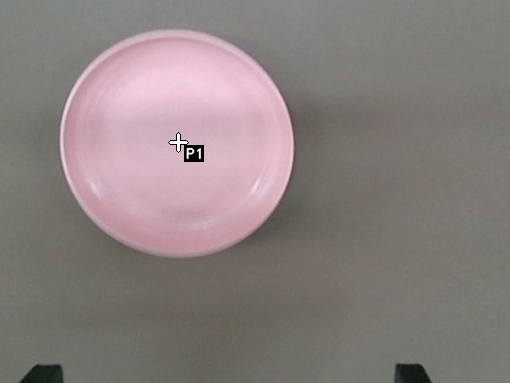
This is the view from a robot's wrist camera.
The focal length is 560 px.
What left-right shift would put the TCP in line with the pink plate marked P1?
2.7 inches to the left
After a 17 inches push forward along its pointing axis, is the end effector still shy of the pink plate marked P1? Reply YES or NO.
NO
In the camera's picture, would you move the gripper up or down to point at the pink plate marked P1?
Up
